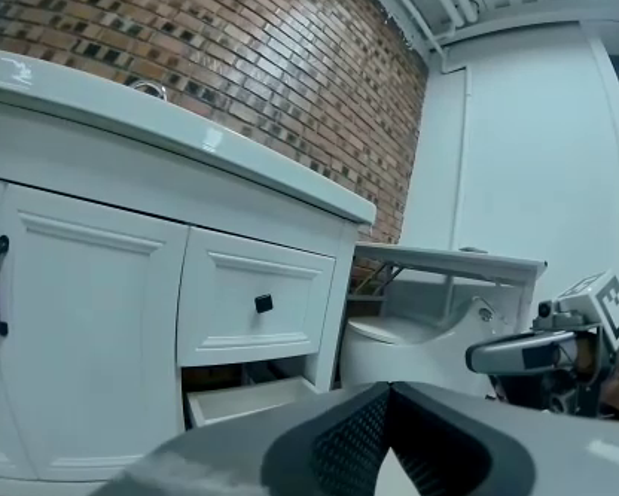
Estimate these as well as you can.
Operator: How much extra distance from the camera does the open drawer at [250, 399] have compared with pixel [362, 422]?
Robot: around 358 mm
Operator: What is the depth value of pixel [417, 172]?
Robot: around 1348 mm
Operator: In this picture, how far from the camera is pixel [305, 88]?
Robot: around 929 mm
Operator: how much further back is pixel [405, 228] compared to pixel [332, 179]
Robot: around 276 mm
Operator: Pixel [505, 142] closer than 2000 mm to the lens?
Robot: yes
